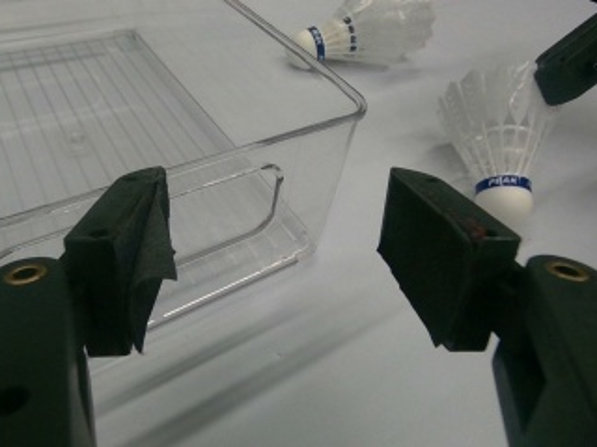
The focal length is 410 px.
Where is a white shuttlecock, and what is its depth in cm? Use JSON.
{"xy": [377, 30], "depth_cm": 29.4}
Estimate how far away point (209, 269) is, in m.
0.180
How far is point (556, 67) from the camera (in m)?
0.198
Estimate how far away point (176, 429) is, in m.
0.138
